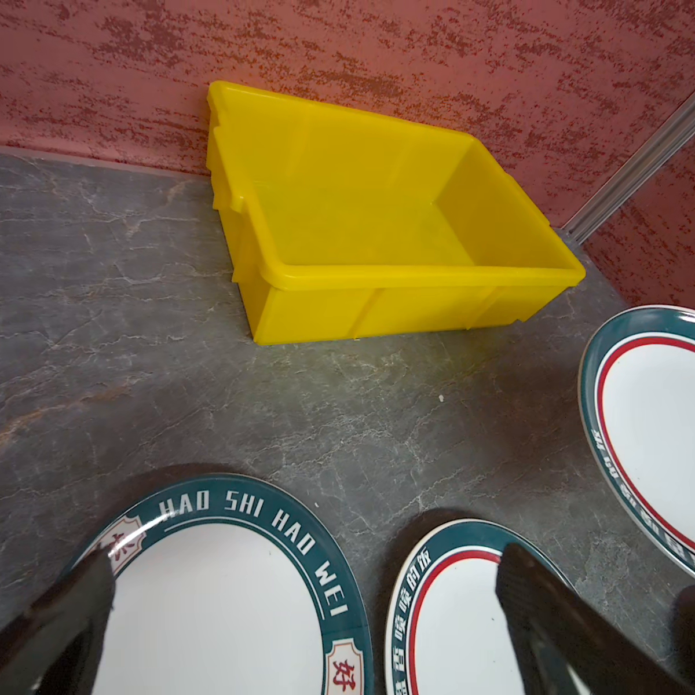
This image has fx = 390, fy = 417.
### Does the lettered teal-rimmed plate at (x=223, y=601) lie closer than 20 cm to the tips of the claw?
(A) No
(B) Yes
B

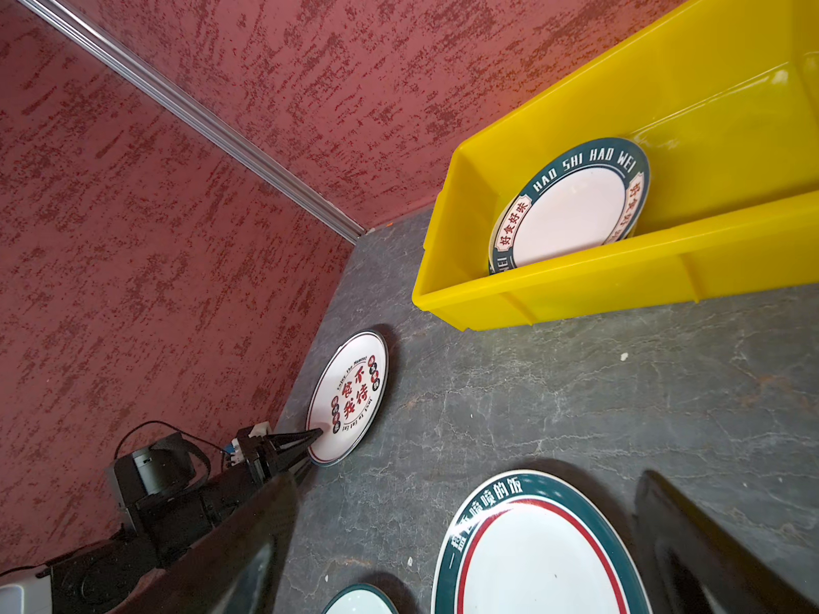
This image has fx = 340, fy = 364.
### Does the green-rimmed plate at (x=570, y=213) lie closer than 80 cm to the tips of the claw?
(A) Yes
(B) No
A

